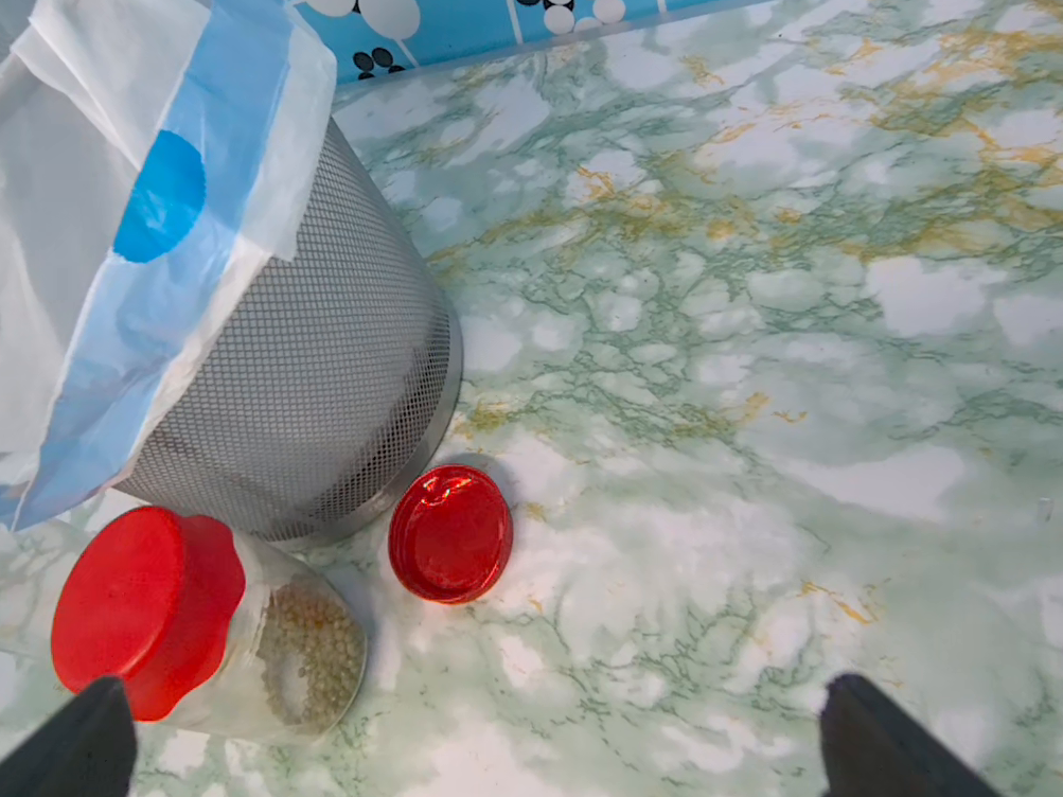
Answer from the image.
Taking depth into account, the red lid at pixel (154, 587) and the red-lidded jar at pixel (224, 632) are 31 mm apart.
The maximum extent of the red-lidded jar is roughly 135 mm.
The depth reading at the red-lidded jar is 269 mm.
